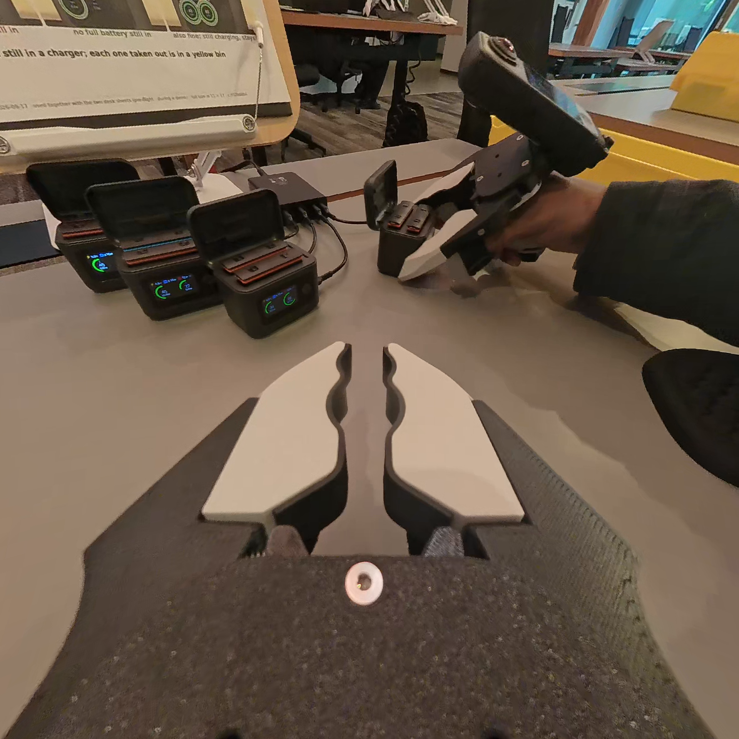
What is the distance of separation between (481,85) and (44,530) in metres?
0.372

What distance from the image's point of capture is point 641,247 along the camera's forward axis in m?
0.249

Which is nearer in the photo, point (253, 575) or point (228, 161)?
point (253, 575)

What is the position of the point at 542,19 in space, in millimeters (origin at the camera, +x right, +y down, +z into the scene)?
(606, -1222, 1083)

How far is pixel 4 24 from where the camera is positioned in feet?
0.729

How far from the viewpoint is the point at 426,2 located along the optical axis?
158.0 centimetres

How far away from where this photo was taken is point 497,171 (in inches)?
10.40

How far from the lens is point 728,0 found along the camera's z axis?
3972 mm

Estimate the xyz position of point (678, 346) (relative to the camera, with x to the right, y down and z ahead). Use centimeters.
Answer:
(29.4, -2.2, 29.5)

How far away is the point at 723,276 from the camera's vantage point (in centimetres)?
22.7

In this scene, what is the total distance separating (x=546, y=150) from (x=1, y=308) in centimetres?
46.9

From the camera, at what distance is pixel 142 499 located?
0.212 ft

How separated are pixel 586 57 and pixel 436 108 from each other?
2146mm

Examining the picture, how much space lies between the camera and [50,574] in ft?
0.498

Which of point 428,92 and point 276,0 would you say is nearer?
point 276,0

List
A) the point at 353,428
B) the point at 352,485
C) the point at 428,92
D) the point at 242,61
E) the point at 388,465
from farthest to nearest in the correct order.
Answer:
the point at 428,92
the point at 242,61
the point at 353,428
the point at 352,485
the point at 388,465

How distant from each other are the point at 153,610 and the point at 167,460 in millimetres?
171
